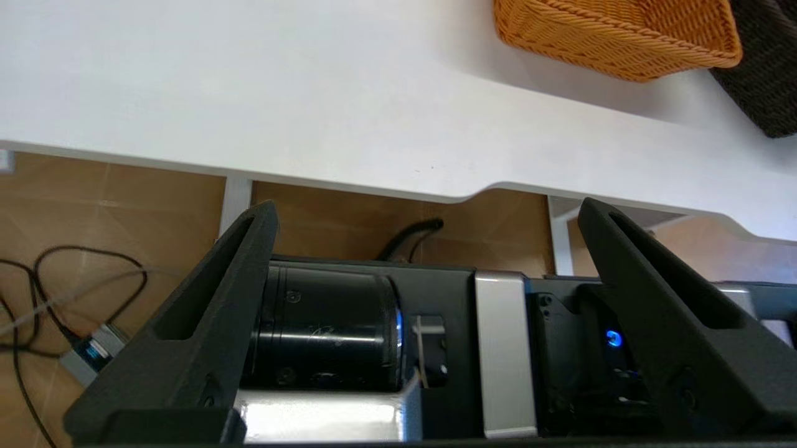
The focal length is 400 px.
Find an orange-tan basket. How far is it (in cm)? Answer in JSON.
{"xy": [637, 39], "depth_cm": 40.3}
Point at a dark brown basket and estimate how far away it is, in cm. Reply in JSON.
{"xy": [759, 83], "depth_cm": 53.0}
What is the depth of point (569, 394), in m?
0.378
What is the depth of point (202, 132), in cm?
31.7
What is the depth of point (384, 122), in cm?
37.5
